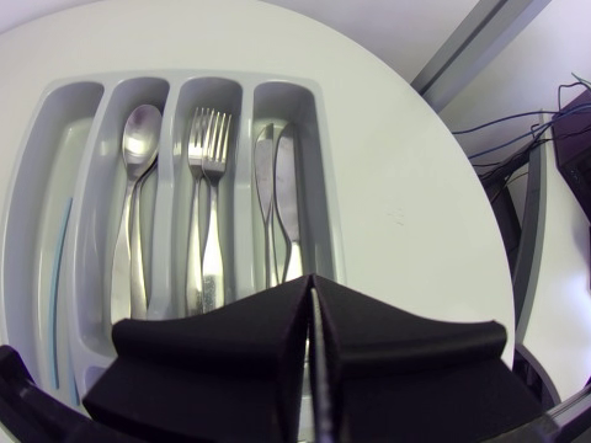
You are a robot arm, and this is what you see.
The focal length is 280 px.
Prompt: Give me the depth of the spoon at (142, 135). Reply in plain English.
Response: The camera sees the spoon at (142, 135) at a depth of 8.5 in.

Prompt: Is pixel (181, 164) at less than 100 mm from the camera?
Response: no

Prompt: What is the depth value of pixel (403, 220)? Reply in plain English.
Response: The estimated depth of pixel (403, 220) from the camera is 11.2 in.

